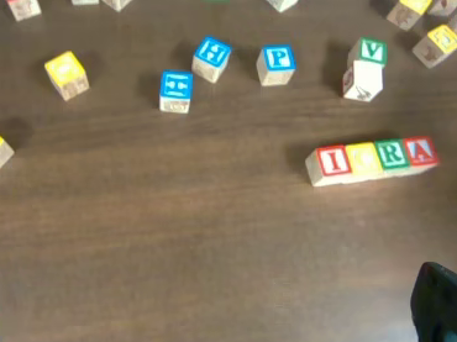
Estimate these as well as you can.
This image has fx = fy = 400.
> Is it true that the yellow cube at column 64, row 68 is anywhere but the right half of the image?
Yes.
> If a laser pointer held at the red-lettered cube at column 329, row 166 put its dot on the yellow cube at column 64, row 68, in which direction across the image was it shining, left or right?
Left.
